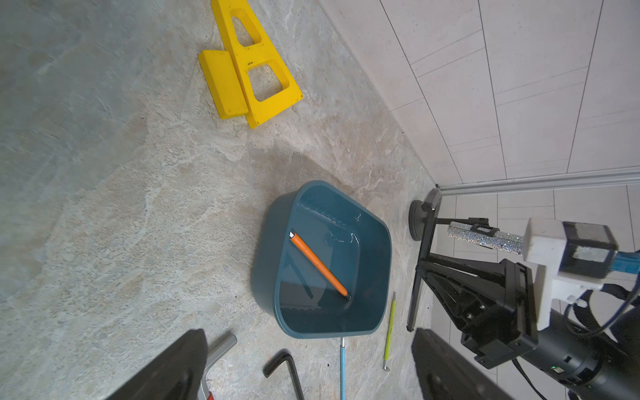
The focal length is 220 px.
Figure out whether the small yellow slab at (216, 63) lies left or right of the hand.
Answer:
left
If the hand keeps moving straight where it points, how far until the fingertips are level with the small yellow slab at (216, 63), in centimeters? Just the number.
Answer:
20.2
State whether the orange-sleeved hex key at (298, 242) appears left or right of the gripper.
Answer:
left
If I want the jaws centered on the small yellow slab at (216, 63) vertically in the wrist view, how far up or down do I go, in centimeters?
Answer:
11.0 up
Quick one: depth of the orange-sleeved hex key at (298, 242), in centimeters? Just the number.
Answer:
30.1
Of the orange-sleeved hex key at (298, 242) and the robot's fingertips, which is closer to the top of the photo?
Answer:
the orange-sleeved hex key at (298, 242)
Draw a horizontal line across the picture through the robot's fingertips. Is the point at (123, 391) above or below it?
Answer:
below
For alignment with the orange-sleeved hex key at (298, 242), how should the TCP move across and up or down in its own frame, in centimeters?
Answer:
1.7 left and 8.5 down
